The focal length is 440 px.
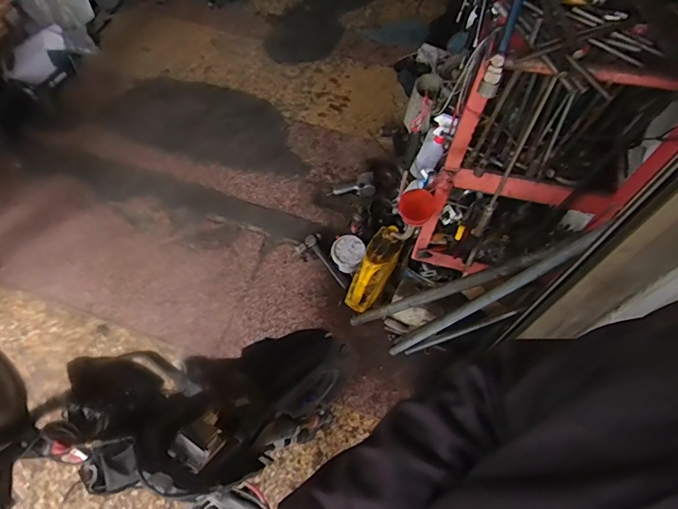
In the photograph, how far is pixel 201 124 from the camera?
6.912 feet

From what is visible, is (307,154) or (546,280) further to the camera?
(307,154)

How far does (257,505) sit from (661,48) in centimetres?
111.4

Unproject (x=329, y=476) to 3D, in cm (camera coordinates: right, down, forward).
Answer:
(-0.8, 19.2, 37.8)

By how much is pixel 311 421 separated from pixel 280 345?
0.767 feet

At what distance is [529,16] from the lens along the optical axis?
0.644m

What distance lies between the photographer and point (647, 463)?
20.5cm

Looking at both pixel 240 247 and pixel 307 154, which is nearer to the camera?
pixel 240 247

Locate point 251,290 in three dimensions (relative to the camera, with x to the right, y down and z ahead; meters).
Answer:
(-0.339, 0.137, 1.674)

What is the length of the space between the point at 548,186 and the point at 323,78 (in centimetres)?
180.9

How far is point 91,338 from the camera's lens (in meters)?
1.522

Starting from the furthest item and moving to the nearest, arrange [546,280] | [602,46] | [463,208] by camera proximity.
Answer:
[463,208], [546,280], [602,46]

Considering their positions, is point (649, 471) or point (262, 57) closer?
point (649, 471)

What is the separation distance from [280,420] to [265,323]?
0.629m

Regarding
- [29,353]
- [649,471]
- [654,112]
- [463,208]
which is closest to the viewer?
[649,471]

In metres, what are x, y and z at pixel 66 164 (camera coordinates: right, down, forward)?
(-1.220, -0.401, 1.912)

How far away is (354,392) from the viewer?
147.8 cm

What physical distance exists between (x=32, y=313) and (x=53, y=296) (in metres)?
0.111

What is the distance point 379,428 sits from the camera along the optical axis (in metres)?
0.405

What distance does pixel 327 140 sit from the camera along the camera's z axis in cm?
212.5

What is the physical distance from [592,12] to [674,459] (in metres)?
0.665

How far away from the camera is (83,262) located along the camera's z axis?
167.5 centimetres

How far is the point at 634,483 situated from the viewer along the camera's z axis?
0.202 metres
